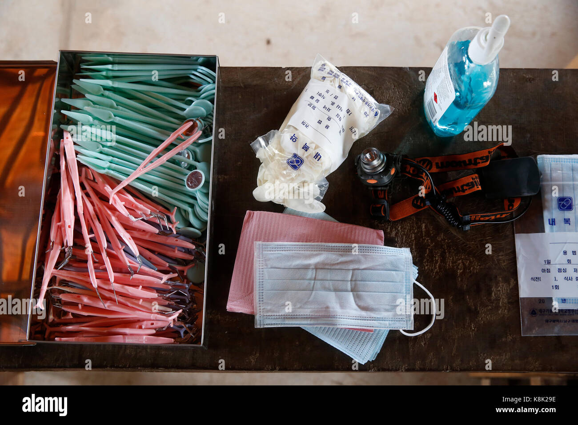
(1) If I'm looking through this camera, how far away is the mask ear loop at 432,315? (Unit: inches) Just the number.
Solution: 20.7
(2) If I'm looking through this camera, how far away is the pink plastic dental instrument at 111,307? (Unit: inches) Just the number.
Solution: 20.0
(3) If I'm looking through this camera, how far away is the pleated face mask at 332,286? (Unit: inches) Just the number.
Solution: 20.0
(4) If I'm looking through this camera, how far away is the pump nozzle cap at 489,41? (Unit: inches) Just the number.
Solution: 17.2
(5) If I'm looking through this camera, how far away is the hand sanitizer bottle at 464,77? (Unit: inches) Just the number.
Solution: 18.8
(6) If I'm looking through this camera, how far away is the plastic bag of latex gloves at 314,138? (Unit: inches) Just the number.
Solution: 19.9
